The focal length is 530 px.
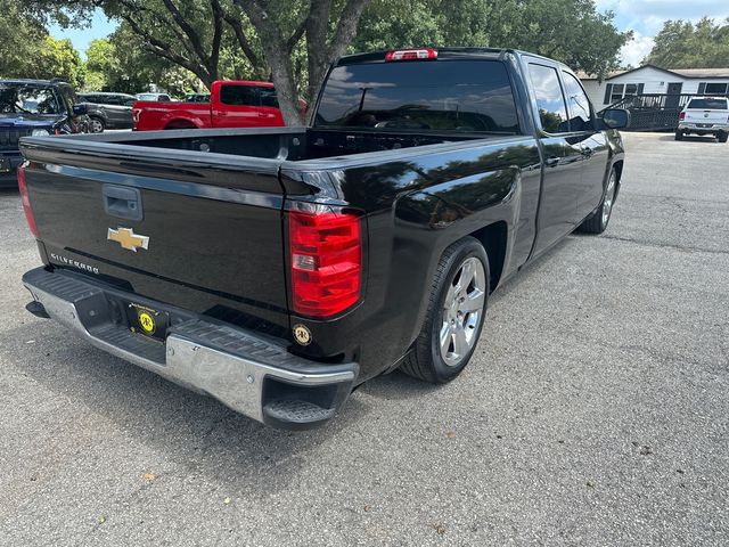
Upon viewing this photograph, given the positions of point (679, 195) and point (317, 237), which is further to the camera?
point (679, 195)

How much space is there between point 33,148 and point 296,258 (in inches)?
72.5

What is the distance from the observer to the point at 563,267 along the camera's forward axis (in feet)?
18.0

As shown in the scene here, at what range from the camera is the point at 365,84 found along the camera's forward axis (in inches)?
166

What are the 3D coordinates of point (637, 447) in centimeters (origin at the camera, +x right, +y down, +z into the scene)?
(137, 87, 266)

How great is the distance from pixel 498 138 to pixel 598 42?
127ft

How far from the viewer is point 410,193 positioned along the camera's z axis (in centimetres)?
238

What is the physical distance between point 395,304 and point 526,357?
158 cm

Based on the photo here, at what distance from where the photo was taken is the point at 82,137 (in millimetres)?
3199

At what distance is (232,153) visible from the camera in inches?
162

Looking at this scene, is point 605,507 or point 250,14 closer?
point 605,507

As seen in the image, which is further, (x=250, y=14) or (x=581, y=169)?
(x=250, y=14)

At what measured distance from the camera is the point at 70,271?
3.04 meters

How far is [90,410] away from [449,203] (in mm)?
2204

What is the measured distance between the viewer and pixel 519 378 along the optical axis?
10.8 ft

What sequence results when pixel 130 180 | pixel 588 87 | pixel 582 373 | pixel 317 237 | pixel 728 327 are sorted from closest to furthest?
pixel 317 237 < pixel 130 180 < pixel 582 373 < pixel 728 327 < pixel 588 87

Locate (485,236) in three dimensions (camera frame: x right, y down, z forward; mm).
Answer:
(796, -243, 3484)

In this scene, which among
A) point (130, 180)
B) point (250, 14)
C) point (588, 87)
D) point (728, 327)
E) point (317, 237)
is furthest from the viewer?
point (588, 87)

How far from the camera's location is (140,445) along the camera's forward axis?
8.52 ft

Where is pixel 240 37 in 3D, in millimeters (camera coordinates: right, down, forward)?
(-3903, -7464, 16766)

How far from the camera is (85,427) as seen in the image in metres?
2.72

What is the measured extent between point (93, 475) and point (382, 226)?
1.71 meters

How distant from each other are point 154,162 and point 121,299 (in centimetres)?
82
